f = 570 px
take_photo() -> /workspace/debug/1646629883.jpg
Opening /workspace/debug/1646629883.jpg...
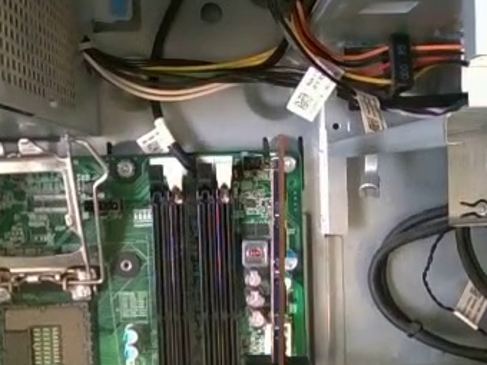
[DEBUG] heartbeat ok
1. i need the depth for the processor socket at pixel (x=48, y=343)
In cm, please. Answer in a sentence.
Measured from the camera, the processor socket at pixel (x=48, y=343) is 25 cm away.
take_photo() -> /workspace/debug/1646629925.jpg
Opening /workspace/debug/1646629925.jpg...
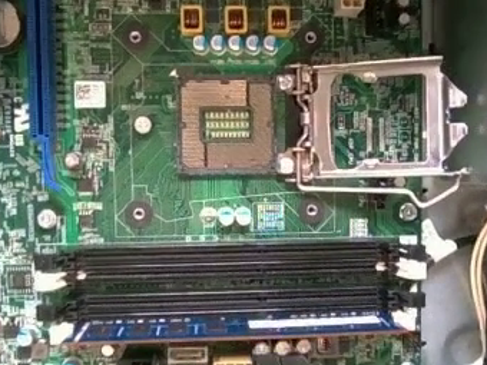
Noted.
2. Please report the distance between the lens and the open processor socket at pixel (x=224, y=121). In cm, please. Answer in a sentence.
The picture puts the open processor socket at pixel (x=224, y=121) at a depth of 24 cm.
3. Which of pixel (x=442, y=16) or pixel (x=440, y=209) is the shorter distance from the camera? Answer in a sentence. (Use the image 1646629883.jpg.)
Measured from the camera, the closer of pixel (x=442, y=16) and pixel (x=440, y=209) is pixel (x=442, y=16).
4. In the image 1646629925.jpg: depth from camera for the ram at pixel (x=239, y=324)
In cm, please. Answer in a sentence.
The ram at pixel (x=239, y=324) appears at a camera distance of 23 cm.
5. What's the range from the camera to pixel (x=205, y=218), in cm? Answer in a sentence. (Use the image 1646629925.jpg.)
Looking through the camera, pixel (x=205, y=218) is about 24 cm away.
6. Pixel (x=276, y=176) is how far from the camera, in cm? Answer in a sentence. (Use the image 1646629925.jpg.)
The range from the camera to pixel (x=276, y=176) is 25 cm.
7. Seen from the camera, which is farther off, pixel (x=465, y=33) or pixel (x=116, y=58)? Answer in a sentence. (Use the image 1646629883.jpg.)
Between pixel (x=465, y=33) and pixel (x=116, y=58), the object deeper in the scene is pixel (x=116, y=58).
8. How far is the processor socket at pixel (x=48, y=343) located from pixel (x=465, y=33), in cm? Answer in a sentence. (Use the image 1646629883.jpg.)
The 3D distance between the processor socket at pixel (x=48, y=343) and pixel (x=465, y=33) comes to 22 cm.
